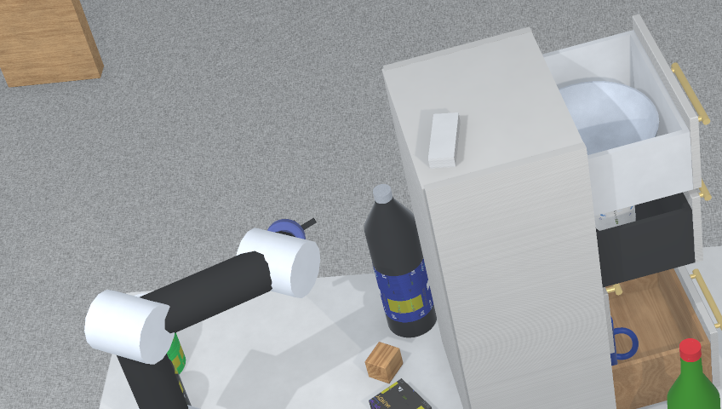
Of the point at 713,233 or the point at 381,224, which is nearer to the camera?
the point at 381,224

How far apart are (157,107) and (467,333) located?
7.734 ft

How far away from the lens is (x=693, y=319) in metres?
2.520

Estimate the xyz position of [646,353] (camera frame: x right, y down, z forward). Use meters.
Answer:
(0.469, 0.244, 2.625)

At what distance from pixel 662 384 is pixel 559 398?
18.0 centimetres

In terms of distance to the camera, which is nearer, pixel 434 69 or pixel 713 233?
pixel 434 69

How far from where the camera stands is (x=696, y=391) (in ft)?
7.500

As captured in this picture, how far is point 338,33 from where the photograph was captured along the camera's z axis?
181.91 inches

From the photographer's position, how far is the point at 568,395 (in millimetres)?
2465

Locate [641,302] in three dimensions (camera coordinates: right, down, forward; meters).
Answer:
(0.475, 0.165, 2.707)

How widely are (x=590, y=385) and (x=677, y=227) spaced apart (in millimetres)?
312

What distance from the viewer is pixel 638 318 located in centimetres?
268.2

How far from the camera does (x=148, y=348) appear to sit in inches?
90.08

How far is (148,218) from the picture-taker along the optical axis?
4.189 metres

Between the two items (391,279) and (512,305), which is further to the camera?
(391,279)

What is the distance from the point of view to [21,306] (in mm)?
4036

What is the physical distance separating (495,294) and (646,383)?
0.374 m
